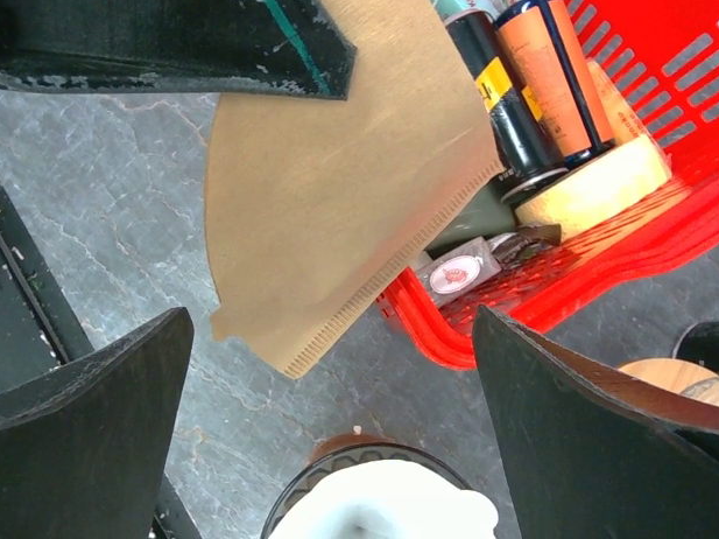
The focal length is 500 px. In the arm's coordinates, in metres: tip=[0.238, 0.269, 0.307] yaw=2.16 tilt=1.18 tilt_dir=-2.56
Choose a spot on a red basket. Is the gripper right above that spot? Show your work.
Red basket: pixel (712, 48)
Where the gripper would land: (330, 329)
Error right in the image ≈ 0.262 m
Error up in the image ≈ 0.209 m
Image right, in the arm's axes = (cos(yaw), sin(yaw)) = (cos(2.16), sin(2.16)) = (-0.556, 0.831)
Image up, in the arm's axes = (-sin(yaw), cos(yaw)) = (-0.831, -0.556)
Move = error right × image right + error up × image up = 0.262 × (-0.556, 0.831) + 0.209 × (-0.831, -0.556) = (-0.319, 0.102) m
New position = tip + move = (0.238, 0.269) + (-0.319, 0.102) = (-0.081, 0.371) m
Length of the move = √((-0.319)² + 0.102²) = 0.335 m
Lined up (within 0.02 m)? 0.335 ≥ 0.02, so no
